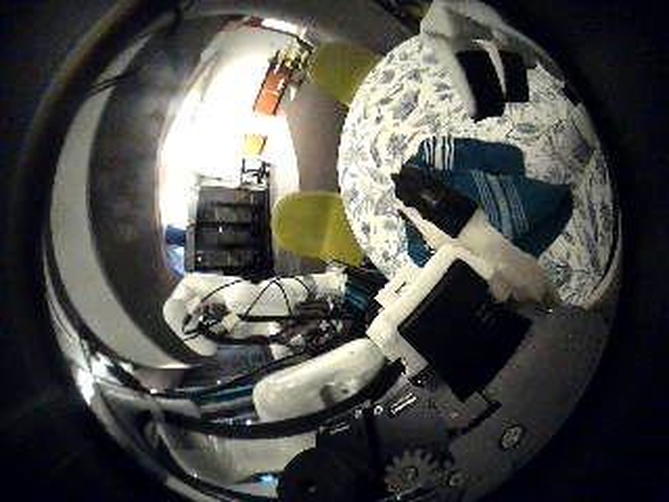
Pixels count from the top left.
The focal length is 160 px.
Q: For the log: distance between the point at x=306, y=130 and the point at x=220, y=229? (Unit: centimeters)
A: I get 293.2 centimeters.
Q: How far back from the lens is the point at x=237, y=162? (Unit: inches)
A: The depth is 147.3 inches.
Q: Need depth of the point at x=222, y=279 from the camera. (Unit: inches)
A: Its depth is about 17.0 inches.
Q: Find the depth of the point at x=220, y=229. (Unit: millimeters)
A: It's roughly 3349 millimeters from the lens.
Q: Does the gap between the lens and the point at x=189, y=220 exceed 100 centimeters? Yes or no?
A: yes
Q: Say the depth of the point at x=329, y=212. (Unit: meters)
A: It's 1.153 meters away.
